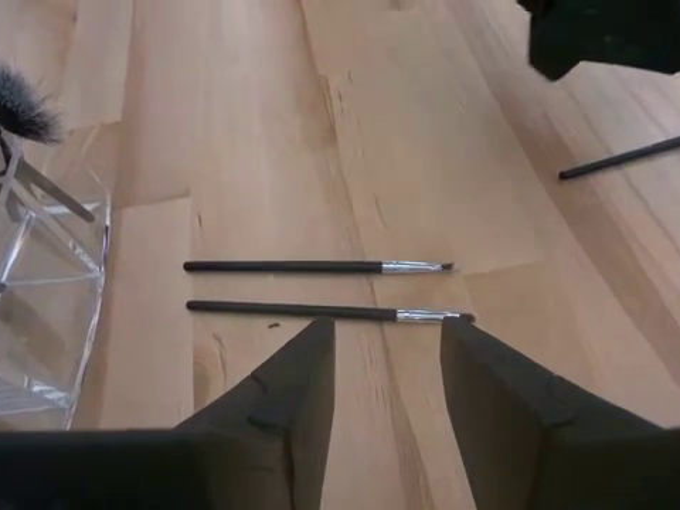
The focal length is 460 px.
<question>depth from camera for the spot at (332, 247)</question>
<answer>251 millimetres</answer>
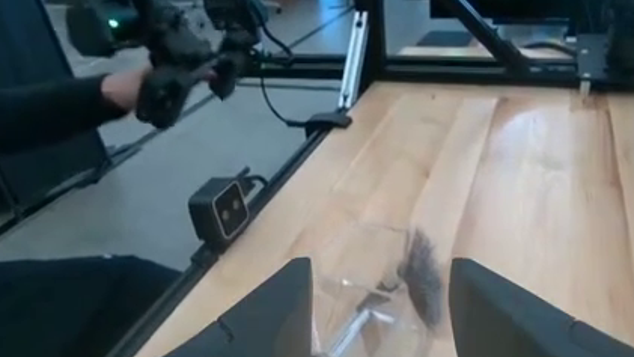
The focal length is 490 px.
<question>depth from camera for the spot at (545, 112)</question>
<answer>613 millimetres</answer>
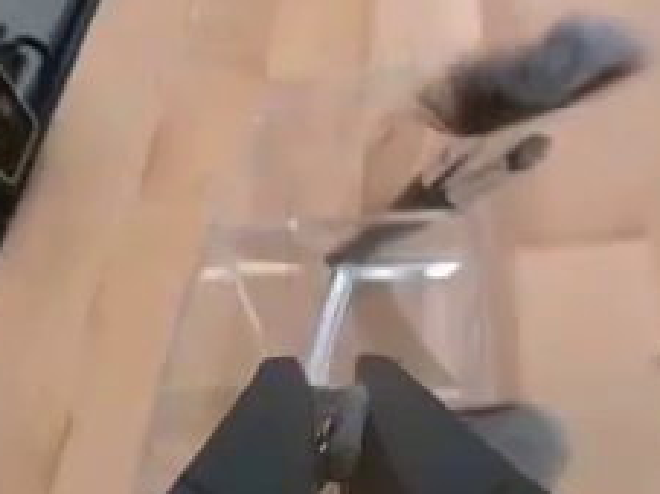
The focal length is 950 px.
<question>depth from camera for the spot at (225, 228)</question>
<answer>354 millimetres</answer>
